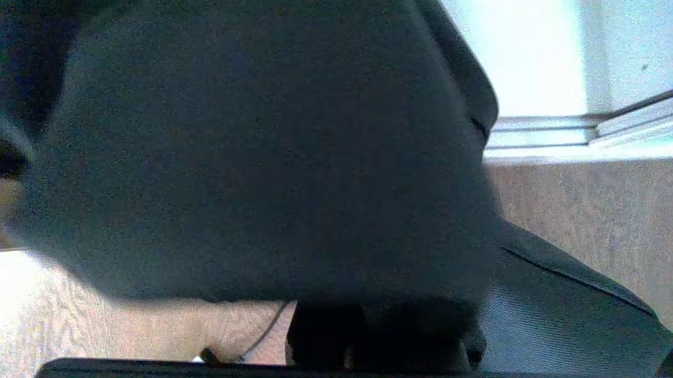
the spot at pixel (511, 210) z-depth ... 82.7 cm
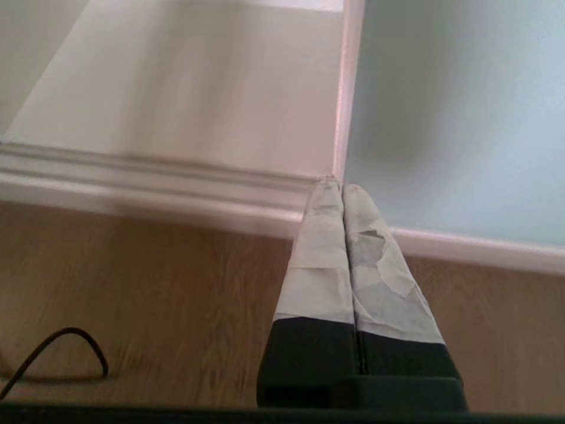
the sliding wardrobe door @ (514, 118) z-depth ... 37.6 cm
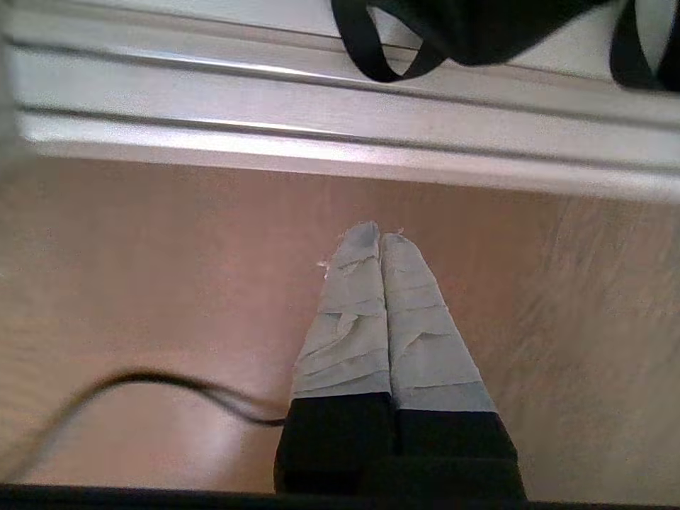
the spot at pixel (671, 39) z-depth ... 41.2 cm
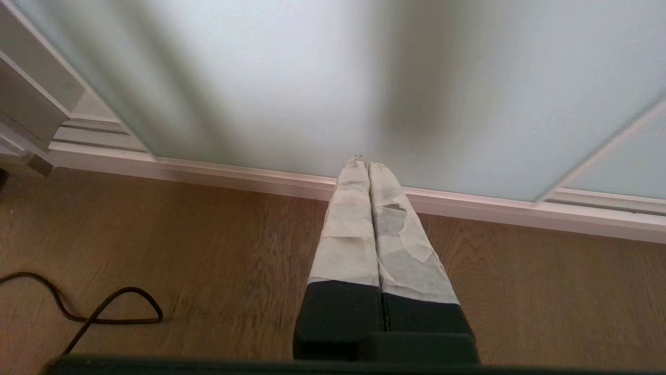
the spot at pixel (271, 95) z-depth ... 48.2 cm
